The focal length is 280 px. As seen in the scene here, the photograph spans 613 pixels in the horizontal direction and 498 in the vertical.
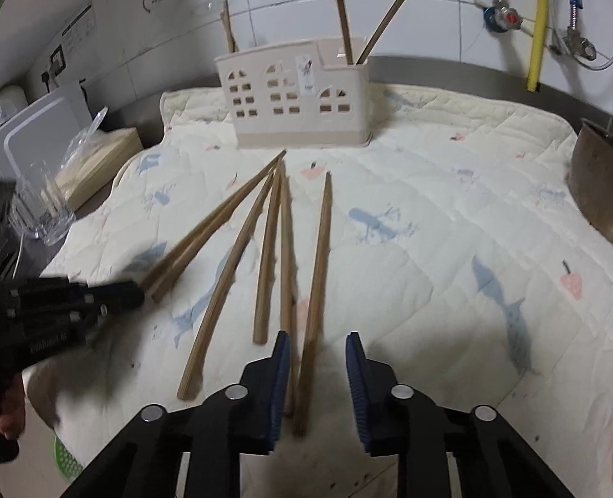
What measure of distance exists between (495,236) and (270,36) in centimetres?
44.5

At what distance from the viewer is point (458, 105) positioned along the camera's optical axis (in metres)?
0.33

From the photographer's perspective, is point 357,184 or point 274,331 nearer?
point 274,331

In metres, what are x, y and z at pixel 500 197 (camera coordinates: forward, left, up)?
(0.229, -0.193, 0.056)

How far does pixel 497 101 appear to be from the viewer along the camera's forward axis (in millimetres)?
306

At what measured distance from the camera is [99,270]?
232 millimetres

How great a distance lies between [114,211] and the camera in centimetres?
32.0

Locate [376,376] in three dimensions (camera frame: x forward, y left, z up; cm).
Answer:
(8.5, -2.3, -4.2)

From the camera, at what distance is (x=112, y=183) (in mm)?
442

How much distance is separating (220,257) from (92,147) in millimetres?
495

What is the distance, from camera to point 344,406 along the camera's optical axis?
0.12 meters

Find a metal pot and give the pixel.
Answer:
(611, 191)

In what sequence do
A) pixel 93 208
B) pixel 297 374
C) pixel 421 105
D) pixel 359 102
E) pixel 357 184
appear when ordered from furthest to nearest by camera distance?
pixel 93 208 > pixel 421 105 > pixel 359 102 > pixel 357 184 > pixel 297 374

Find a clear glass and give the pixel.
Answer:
(42, 206)

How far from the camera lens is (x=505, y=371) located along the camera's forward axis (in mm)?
114

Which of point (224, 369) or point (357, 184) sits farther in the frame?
point (357, 184)

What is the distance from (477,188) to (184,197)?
0.32 meters

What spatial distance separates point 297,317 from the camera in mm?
165

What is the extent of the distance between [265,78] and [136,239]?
239 millimetres
